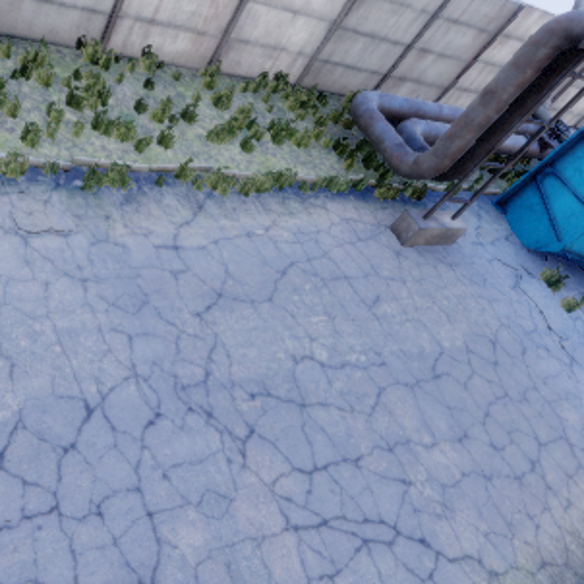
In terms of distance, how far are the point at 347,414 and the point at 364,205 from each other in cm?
613

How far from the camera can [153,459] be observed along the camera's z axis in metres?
7.46

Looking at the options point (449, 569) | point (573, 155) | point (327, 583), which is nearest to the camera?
point (327, 583)

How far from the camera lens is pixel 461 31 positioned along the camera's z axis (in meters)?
18.4

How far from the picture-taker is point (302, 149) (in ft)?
48.7

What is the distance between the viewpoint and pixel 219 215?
11.4 meters

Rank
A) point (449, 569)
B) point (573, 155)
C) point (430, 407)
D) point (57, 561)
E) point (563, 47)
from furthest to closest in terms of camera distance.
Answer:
1. point (573, 155)
2. point (563, 47)
3. point (430, 407)
4. point (449, 569)
5. point (57, 561)

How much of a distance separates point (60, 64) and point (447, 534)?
10.8m

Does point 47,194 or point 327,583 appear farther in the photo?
point 47,194

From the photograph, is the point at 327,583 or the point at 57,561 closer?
the point at 57,561

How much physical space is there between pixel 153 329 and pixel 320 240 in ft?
16.1

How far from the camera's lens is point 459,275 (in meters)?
14.8

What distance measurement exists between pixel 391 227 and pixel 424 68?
694 cm

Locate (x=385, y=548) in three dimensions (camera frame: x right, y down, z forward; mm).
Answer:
(1150, 3392, 8668)

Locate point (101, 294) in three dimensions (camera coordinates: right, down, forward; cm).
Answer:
(-279, 4, 863)

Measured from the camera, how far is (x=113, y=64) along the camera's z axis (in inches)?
506

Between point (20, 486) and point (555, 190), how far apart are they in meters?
15.0

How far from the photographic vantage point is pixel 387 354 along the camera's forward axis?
37.6 feet

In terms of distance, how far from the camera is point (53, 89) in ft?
36.5

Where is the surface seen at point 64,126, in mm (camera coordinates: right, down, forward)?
(-4133, -3019, 10623)

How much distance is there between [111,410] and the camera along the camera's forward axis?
7.53 metres

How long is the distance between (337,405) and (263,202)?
4.57 meters

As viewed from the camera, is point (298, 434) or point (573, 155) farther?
point (573, 155)
